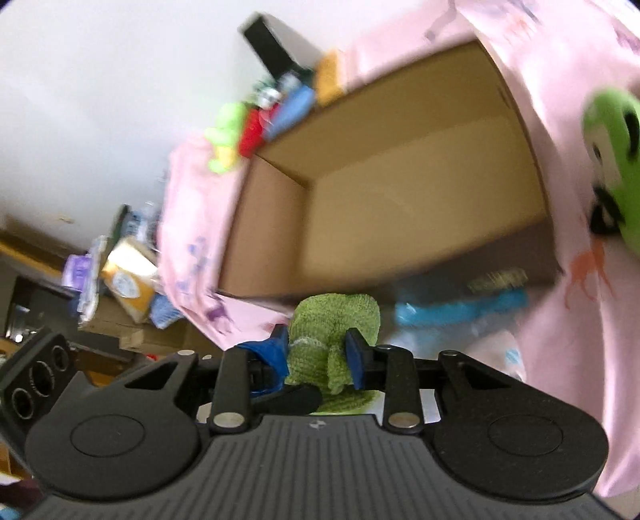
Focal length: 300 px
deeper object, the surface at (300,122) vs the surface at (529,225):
The surface at (300,122).
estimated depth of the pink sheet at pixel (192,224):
73.0 centimeters.
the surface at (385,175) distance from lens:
35.1 centimeters.
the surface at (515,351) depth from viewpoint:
19.0 centimeters.
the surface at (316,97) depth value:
52.7 centimeters.
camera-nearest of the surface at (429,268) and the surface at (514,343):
The surface at (429,268).
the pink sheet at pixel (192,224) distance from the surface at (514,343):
74.4 centimeters.
